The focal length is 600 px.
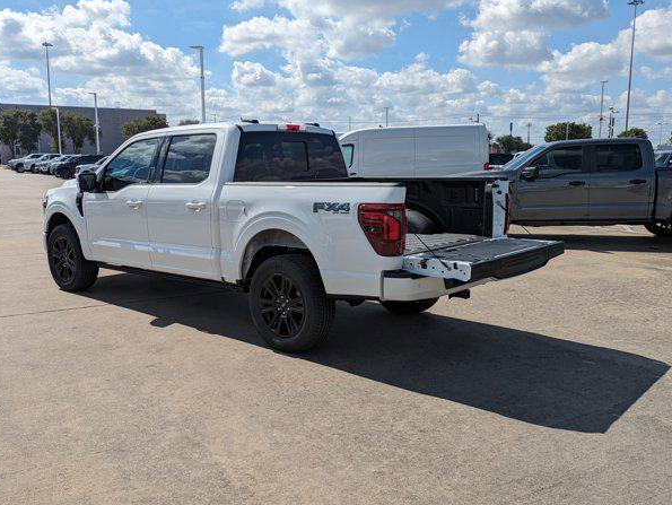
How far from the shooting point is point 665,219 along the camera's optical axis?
37.2 feet

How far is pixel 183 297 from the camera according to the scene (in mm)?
7473

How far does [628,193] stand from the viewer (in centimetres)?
1134

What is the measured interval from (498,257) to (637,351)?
67.2 inches

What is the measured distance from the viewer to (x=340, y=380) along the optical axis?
4.65 meters

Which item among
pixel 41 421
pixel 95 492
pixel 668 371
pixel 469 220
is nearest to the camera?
pixel 95 492

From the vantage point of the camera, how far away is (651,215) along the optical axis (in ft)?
37.1

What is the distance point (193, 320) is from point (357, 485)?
362 centimetres

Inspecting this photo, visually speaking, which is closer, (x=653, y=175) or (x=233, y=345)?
(x=233, y=345)

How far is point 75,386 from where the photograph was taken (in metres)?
4.47

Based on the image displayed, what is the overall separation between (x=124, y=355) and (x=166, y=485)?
7.44 feet

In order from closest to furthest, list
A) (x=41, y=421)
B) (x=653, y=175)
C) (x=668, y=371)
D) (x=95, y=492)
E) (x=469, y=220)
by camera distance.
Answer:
1. (x=95, y=492)
2. (x=41, y=421)
3. (x=668, y=371)
4. (x=469, y=220)
5. (x=653, y=175)

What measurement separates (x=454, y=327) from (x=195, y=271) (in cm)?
263

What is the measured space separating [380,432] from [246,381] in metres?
1.27

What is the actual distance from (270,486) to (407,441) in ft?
3.02

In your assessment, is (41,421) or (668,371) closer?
(41,421)

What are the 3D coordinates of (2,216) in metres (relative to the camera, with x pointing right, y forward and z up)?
(-9.54, 17.17, 1.04)

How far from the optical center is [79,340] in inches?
220

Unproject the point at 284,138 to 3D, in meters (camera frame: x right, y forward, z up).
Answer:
(-0.52, 6.04, 1.14)

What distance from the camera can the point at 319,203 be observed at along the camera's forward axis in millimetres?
4733

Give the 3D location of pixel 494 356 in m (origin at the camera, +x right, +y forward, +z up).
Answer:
(1.35, 5.18, -0.89)

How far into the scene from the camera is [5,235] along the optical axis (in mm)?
13125
